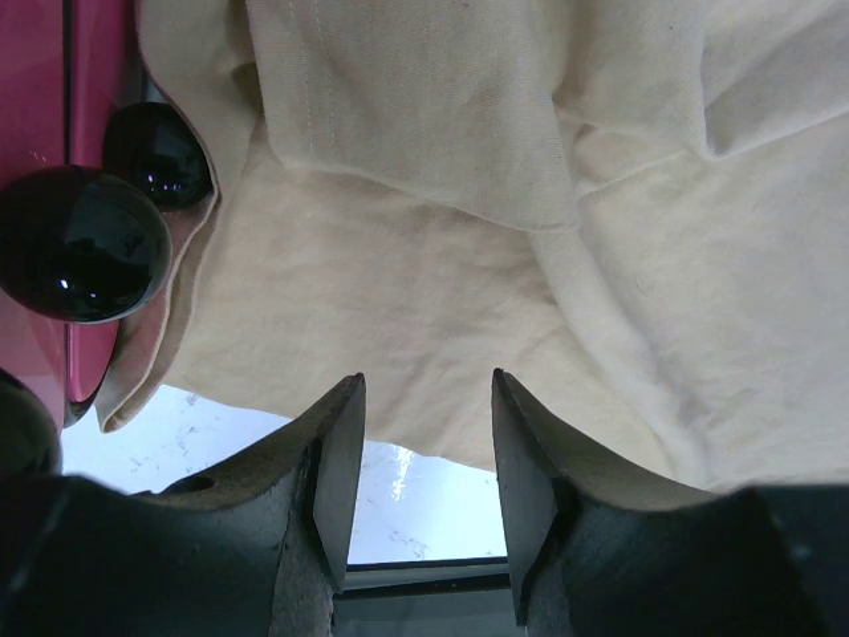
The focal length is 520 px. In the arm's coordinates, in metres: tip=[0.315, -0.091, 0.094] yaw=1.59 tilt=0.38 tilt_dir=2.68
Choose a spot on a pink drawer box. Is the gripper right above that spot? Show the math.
Pink drawer box: at (96, 80)
Spot straight below the gripper: (391, 262)
Error right in the image: about -0.077 m
Error up in the image: about 0.078 m
Image right, in the arm's axes = (cos(yaw), sin(yaw)) = (cos(1.59), sin(1.59)) = (-0.019, 1.000)
Image up, in the arm's axes = (-sin(yaw), cos(yaw)) = (-1.000, -0.019)
Move = error right * image right + error up * image up = -0.077 * (-0.019, 1.000) + 0.078 * (-1.000, -0.019) = (-0.077, -0.078) m
New position = tip + move = (0.315, -0.091) + (-0.077, -0.078) = (0.238, -0.169) m
Distance to move = sqrt((-0.077)^2 + (-0.078)^2) = 0.110 m
Lined up (within 0.02 m)? 0.110 >= 0.02, so no
